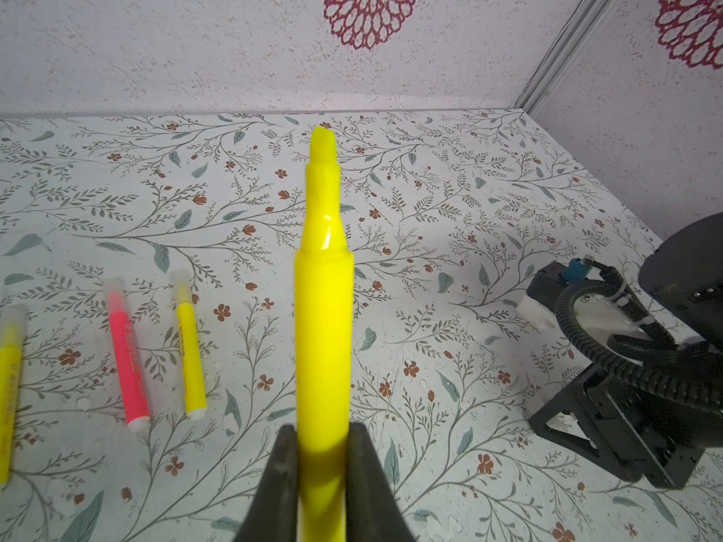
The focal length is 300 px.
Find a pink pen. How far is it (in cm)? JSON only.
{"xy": [135, 403], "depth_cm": 23.8}
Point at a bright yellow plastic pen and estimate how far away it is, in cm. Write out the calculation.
Pixel: (325, 258)
Edge pixels: (296, 334), (350, 335)
Size in pixels = sqrt((350 - 296)**2 + (335 - 334)**2) = 54 px
Physical size ~ 1.3 cm
Distance from the camera = focal length * physical size / size in pixels = 300 * 1.3 / 54 = 7.2 cm
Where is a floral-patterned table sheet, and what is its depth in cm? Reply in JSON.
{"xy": [57, 204], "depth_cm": 33.8}
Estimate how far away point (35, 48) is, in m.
0.383
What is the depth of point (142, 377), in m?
0.261
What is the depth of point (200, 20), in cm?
42.1
